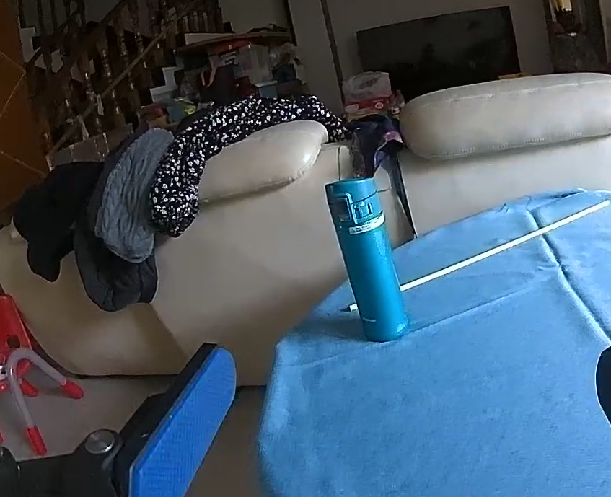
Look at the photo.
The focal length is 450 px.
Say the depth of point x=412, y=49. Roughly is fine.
about 4.07 m
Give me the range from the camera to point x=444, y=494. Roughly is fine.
about 0.33 m
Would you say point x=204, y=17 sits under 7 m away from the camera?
yes
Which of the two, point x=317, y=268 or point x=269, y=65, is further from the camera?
point x=269, y=65
